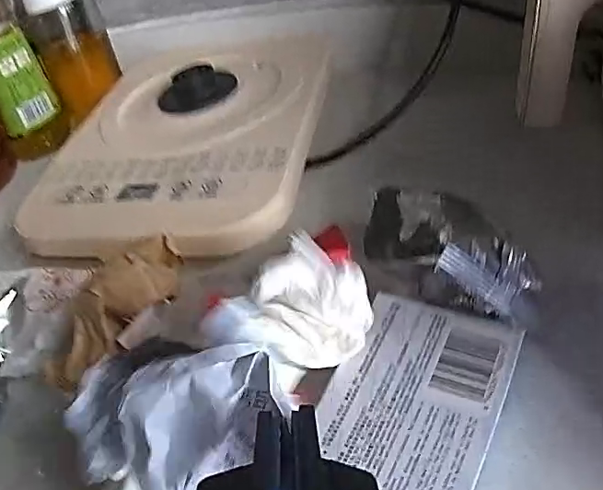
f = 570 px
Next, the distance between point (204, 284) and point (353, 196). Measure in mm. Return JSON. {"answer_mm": 97}
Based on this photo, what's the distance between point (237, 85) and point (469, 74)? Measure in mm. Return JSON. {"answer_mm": 169}
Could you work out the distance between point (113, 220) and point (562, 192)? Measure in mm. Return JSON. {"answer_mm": 243}
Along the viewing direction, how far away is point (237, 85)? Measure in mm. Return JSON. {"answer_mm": 374}
